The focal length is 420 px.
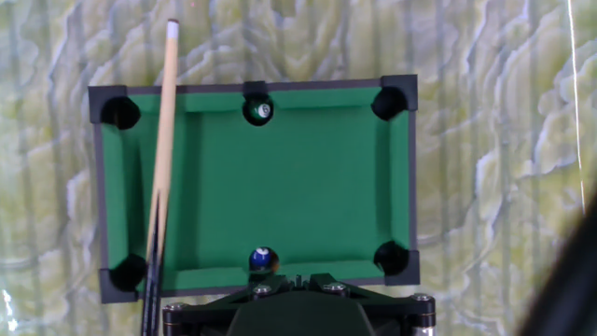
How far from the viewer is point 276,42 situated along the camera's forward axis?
519 mm

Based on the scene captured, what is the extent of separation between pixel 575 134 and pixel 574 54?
102 millimetres

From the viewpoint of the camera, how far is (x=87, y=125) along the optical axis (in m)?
0.516

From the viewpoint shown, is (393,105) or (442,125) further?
(442,125)

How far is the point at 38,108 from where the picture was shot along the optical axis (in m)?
0.512

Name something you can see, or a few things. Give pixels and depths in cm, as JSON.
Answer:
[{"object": "pool ball", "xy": [263, 259], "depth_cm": 48.5}]

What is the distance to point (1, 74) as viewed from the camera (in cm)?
50.6

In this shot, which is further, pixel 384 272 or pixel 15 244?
pixel 15 244

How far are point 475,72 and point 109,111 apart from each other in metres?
0.437

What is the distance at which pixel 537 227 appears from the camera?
1.816 ft

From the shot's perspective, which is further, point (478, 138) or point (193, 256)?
point (478, 138)

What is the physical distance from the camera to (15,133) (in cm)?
51.2

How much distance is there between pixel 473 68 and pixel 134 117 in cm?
41.4

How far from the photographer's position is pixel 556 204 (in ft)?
1.814

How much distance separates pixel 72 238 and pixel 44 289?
0.245 ft

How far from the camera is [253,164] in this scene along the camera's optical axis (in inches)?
18.66

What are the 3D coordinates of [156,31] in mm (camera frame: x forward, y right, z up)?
(512, -177, 172)

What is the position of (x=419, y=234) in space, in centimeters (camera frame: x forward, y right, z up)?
(54.6, 15.1, -7.9)
